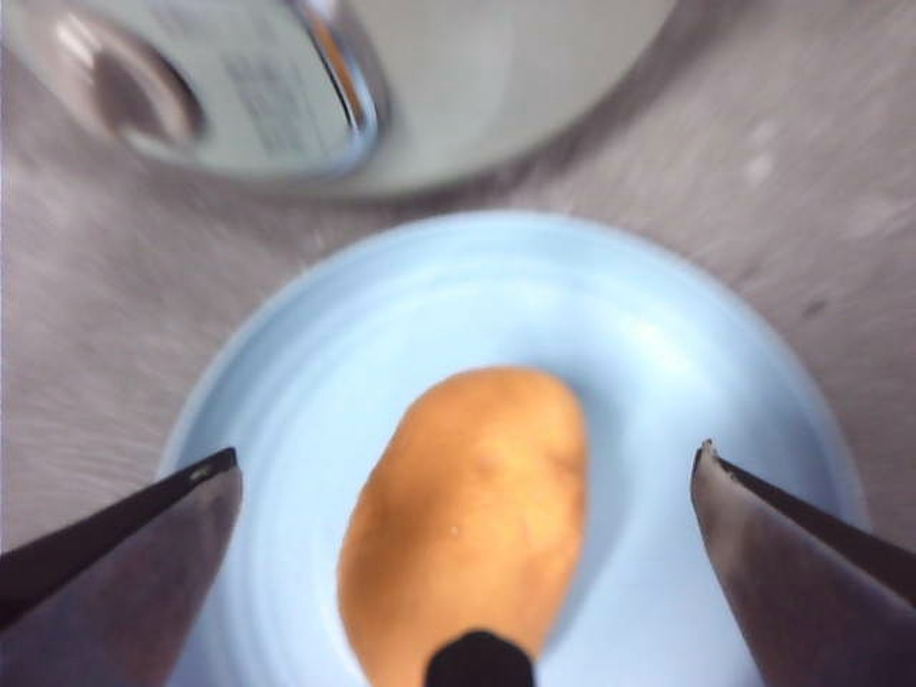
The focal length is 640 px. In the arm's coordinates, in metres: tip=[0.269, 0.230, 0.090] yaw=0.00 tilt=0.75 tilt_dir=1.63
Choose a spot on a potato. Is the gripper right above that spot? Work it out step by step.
Potato: pixel (473, 515)
Where the gripper would land: (472, 483)
Gap right in the picture ~ 0.000 m
Gap up in the picture ~ -0.008 m
Picture right, in the arm's axes = (cos(yaw), sin(yaw)) = (cos(0.00), sin(0.00)) = (1.000, 0.000)
Picture up, in the arm's axes = (-sin(yaw), cos(yaw)) = (0.000, 1.000)
Move = gap right * picture right + gap up * picture up = 0.000 * (1.000, 0.000) + (-0.008) * (0.000, 1.000) = (0.000, -0.008) m
Target = tip + move = (0.269, 0.230) + (0.000, -0.008) = (0.269, 0.222) m
Distance to move = sqrt(0.000**2 + (-0.008)**2) = 0.008 m
Lined up (within 0.02 m)? 0.008 < 0.02, so yes
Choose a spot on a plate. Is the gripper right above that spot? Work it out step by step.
Plate: pixel (673, 359)
Where the gripper would land: (472, 483)
Gap right in the picture ~ 0.063 m
Gap up in the picture ~ 0.048 m
Picture right, in the arm's axes = (cos(yaw), sin(yaw)) = (cos(0.00), sin(0.00)) = (1.000, 0.000)
Picture up, in the arm's axes = (-sin(yaw), cos(yaw)) = (0.000, 1.000)
Move = gap right * picture right + gap up * picture up = 0.063 * (1.000, 0.000) + 0.048 * (0.000, 1.000) = (0.063, 0.048) m
Target = tip + move = (0.269, 0.230) + (0.063, 0.048) = (0.332, 0.278) m
Distance to move = sqrt(0.063**2 + 0.048**2) = 0.079 m
Lined up (within 0.02 m)? 0.079 >= 0.02, so no
